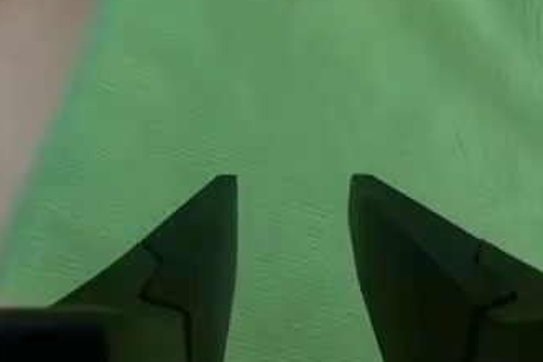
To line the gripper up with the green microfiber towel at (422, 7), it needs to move 4 centimetres right.
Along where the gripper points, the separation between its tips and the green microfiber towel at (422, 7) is 8 centimetres.
